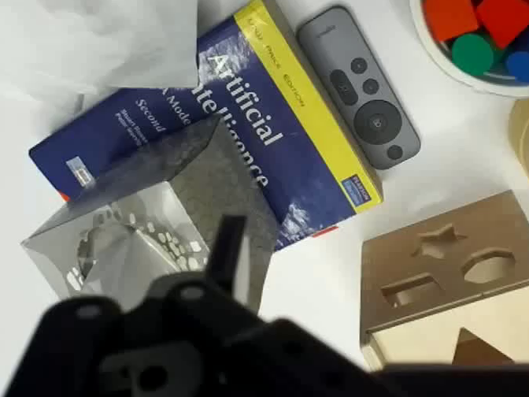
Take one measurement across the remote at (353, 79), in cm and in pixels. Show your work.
Real size ≈ 14.0 cm
Edge pixels: (317, 15), (401, 163)
Size in pixels = √((401 - 317)² + (163 - 15)²) = 170 px
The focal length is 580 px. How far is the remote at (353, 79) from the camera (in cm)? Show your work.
Distance from the camera = focal length · real size / size in pixels = 580 · 14.0 / 170 = 47.8 cm
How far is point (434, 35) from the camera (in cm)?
39.5
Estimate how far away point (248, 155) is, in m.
0.462
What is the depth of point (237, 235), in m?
0.143
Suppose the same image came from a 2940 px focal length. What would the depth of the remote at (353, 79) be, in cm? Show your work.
Distance from the camera = focal length · real size / size in pixels = 2940 · 14.0 / 170 = 242.1 cm
